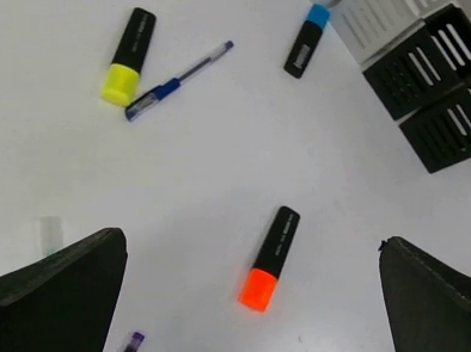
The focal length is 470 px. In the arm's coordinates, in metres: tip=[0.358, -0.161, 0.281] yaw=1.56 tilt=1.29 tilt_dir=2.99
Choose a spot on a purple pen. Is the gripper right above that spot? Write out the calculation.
Purple pen: at (138, 338)
Spot straight below the gripper: (111, 320)
Offset right in the image: about 0.022 m
Offset up in the image: about -0.013 m
Image right, in the arm's axes = (cos(yaw), sin(yaw)) = (cos(1.56), sin(1.56)) = (0.011, 1.000)
Image up, in the arm's axes = (-sin(yaw), cos(yaw)) = (-1.000, 0.011)
Move = offset right * image right + offset up * image up = 0.022 * (0.011, 1.000) + (-0.013) * (-1.000, 0.011) = (0.013, 0.022) m
Target = tip + move = (0.358, -0.161) + (0.013, 0.022) = (0.371, -0.139) m
Distance to move = sqrt(0.013^2 + 0.022^2) = 0.026 m
Lined up (within 0.02 m)? 0.026 >= 0.02, so no
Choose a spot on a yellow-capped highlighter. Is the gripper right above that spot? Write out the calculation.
Yellow-capped highlighter: at (123, 75)
Spot straight below the gripper: (111, 320)
Offset right in the image: about -0.020 m, after correcting for the viewing angle (in raw pixels, the point is right of the landing spot)
Offset up in the image: about 0.209 m
Image right, in the arm's axes = (cos(yaw), sin(yaw)) = (cos(1.56), sin(1.56)) = (0.011, 1.000)
Image up, in the arm's axes = (-sin(yaw), cos(yaw)) = (-1.000, 0.011)
Move = offset right * image right + offset up * image up = -0.020 * (0.011, 1.000) + 0.209 * (-1.000, 0.011) = (-0.209, -0.018) m
Target = tip + move = (0.358, -0.161) + (-0.209, -0.018) = (0.149, -0.179) m
Distance to move = sqrt((-0.209)^2 + (-0.018)^2) = 0.210 m
Lined up (within 0.02 m)? 0.210 >= 0.02, so no
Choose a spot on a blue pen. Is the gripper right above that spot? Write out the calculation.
Blue pen: at (158, 93)
Spot straight below the gripper: (111, 320)
Offset right in the image: about 0.014 m
Offset up in the image: about 0.206 m
Image right, in the arm's axes = (cos(yaw), sin(yaw)) = (cos(1.56), sin(1.56)) = (0.011, 1.000)
Image up, in the arm's axes = (-sin(yaw), cos(yaw)) = (-1.000, 0.011)
Move = offset right * image right + offset up * image up = 0.014 * (0.011, 1.000) + 0.206 * (-1.000, 0.011) = (-0.206, 0.016) m
Target = tip + move = (0.358, -0.161) + (-0.206, 0.016) = (0.152, -0.145) m
Distance to move = sqrt((-0.206)^2 + 0.016^2) = 0.207 m
Lined up (within 0.02 m)? 0.207 >= 0.02, so no
